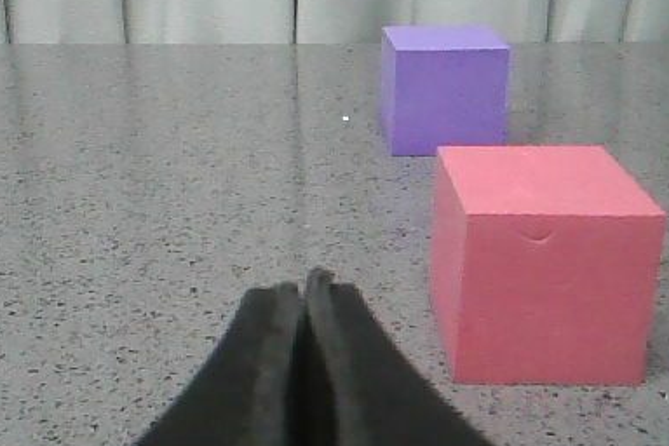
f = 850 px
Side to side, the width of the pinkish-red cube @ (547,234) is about 0.077 m.
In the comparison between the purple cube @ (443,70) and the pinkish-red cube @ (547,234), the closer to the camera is the pinkish-red cube.
